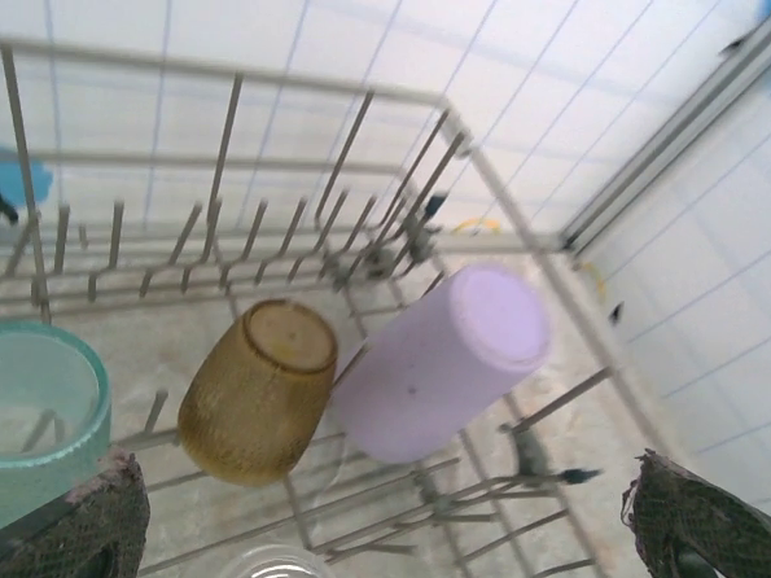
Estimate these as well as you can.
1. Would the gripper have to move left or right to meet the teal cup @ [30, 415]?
left
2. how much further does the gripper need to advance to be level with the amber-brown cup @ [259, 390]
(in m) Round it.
0.12
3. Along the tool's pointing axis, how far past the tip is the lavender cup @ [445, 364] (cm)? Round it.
14
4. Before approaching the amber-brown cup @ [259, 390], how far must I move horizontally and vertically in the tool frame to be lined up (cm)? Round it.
6 to the left and 7 down
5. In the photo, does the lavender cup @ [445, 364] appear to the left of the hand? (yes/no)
no
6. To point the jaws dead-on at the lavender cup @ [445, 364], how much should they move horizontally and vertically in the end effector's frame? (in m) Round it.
0.03 to the right and 0.06 down
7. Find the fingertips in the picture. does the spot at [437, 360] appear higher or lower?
higher
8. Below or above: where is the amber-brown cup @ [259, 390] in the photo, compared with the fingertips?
above
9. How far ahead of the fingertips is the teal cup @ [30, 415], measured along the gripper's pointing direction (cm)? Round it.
6
